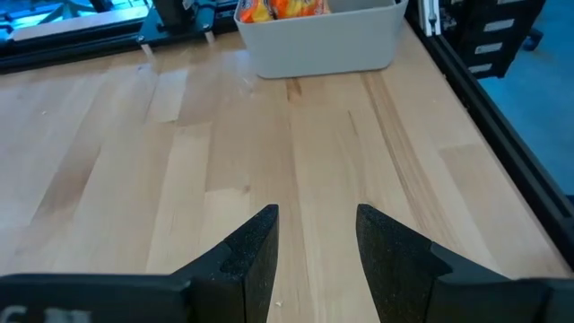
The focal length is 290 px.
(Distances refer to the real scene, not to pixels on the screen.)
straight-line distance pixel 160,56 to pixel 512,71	167 centimeters
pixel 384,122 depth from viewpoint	31 centimeters
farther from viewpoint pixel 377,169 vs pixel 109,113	pixel 109,113
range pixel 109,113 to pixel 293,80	25 centimeters
